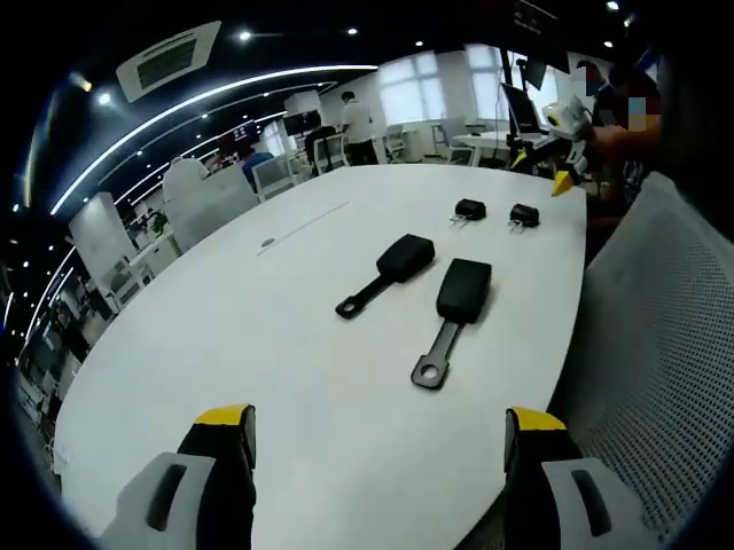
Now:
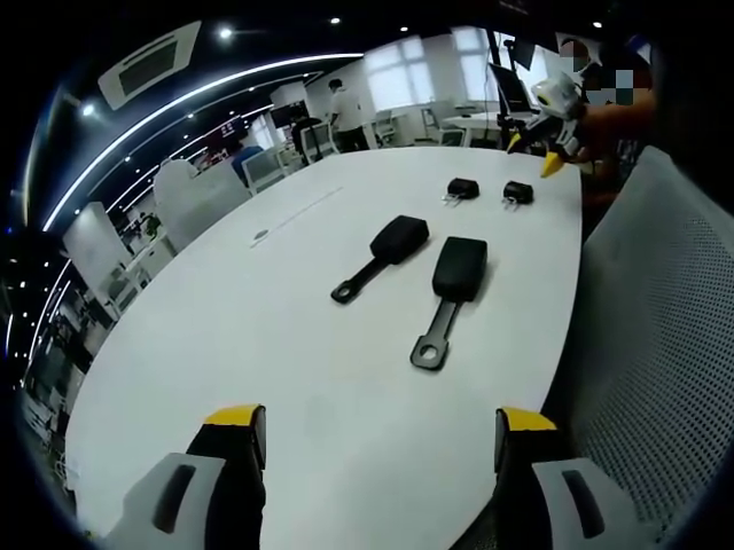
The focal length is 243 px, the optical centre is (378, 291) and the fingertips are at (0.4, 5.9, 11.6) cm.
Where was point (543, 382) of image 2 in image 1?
[540, 402]
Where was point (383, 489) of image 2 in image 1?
[379, 501]
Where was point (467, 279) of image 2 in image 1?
[470, 302]
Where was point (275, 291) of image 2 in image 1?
[279, 301]
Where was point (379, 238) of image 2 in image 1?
[385, 256]
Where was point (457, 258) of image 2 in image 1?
[461, 280]
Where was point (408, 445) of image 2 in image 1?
[406, 460]
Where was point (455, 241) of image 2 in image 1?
[461, 263]
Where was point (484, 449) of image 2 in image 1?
[480, 466]
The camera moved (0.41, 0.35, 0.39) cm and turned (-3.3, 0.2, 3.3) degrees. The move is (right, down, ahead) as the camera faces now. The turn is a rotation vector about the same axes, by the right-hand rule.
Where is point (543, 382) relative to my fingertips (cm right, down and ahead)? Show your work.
Match in image 1: (540, 402)
Lens distortion: too large to triangulate
Depth ≈ 15.6 cm
Right of the camera ≈ 13.5 cm
Down from the camera ≈ 7.4 cm
Offset = (right, down, depth) − fingertips = (13.5, 7.4, 15.6) − (0.4, 5.9, 11.6) = (13.1, 1.5, 4.0) cm
If I closed now, would that point be between the fingertips? no
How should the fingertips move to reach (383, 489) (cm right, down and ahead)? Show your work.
Match in image 1: (379, 501)
Lens distortion: too large to triangulate
Depth ≈ 13.1 cm
Right of the camera ≈ 0.4 cm
Down from the camera ≈ 14.1 cm
Offset = (right, down, depth) − fingertips = (0.4, 14.1, 13.1) − (0.4, 5.9, 11.6) = (0.0, 8.2, 1.5) cm
If I closed now, would that point be between the fingertips? no
